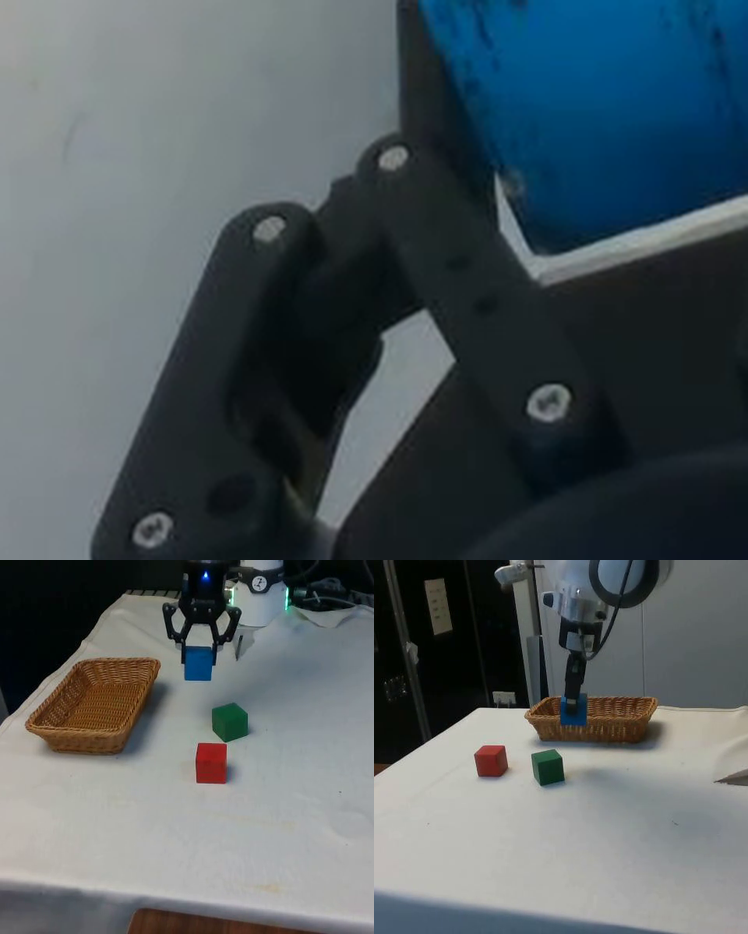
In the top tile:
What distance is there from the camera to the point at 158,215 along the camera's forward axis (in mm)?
411

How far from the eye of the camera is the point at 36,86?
39.3cm

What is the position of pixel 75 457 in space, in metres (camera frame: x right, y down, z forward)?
(-0.079, 0.047, 0.446)

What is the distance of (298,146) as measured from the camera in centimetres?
40.2

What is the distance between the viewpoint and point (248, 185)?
407 millimetres

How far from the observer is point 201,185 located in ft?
1.335

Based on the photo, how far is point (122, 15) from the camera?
385 millimetres

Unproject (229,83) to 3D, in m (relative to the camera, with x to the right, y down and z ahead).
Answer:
(-0.034, -0.046, 0.394)

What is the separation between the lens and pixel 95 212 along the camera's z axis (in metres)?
0.410

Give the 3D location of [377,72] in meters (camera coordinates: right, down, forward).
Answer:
(0.001, -0.049, 0.392)

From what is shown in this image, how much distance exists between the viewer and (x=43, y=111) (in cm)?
39.7

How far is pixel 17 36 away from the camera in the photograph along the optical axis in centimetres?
38.7
